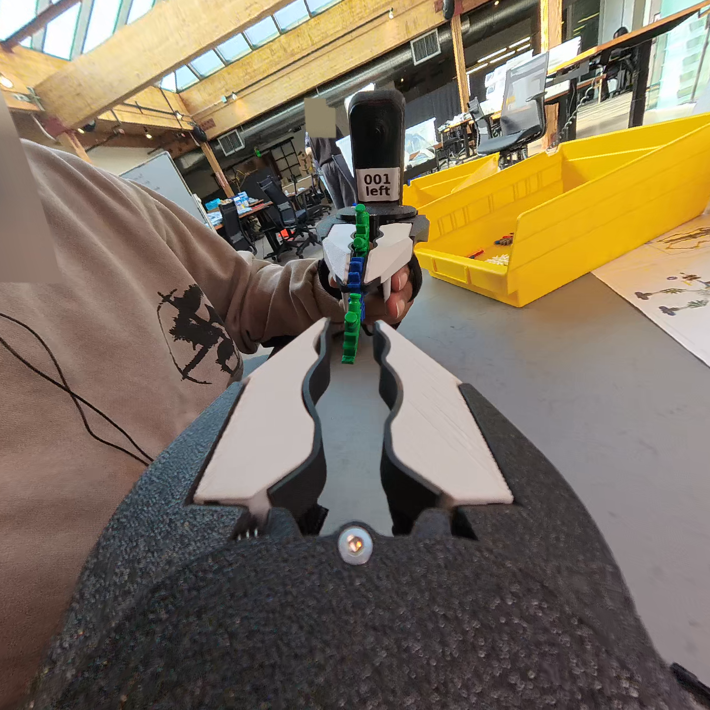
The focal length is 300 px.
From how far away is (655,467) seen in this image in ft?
0.536

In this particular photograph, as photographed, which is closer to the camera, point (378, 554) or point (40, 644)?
point (378, 554)

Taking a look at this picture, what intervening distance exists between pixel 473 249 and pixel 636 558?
17.64 inches

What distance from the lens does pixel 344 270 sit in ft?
0.575

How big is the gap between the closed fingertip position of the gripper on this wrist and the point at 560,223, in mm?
262

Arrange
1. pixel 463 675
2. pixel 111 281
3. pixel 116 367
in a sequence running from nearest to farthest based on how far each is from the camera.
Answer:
pixel 463 675 → pixel 116 367 → pixel 111 281

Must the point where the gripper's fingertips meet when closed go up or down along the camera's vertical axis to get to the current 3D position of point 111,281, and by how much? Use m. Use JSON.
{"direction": "up", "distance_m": 0.051}

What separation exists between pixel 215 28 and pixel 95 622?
6039 mm

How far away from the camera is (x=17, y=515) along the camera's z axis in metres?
0.167

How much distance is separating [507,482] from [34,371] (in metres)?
0.279

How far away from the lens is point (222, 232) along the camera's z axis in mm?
3635

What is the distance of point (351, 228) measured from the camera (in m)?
0.232

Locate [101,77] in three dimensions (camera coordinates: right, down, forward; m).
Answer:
(-3.503, -3.836, 4.123)

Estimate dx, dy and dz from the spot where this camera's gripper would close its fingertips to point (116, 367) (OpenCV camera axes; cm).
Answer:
(-19.4, 2.4, 9.0)

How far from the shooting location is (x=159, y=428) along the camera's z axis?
252mm

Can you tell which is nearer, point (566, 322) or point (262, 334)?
point (566, 322)

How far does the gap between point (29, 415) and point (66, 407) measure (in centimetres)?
1.9

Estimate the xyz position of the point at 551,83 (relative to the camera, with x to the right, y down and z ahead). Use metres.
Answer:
(1.814, -2.504, 2.750)

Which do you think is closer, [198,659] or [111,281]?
[198,659]

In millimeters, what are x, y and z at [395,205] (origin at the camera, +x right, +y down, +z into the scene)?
(39, -142, 282)

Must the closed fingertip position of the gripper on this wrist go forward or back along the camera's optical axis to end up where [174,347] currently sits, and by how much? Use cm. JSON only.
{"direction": "forward", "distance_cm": 14.9}

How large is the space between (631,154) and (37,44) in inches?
290.15

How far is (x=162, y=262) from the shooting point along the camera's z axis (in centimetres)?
33.0

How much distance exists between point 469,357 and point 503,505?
244 mm

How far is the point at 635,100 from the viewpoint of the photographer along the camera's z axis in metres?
2.302

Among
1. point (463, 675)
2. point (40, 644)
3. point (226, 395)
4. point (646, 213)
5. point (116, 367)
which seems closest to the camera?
point (463, 675)

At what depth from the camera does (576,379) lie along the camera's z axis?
0.228 metres
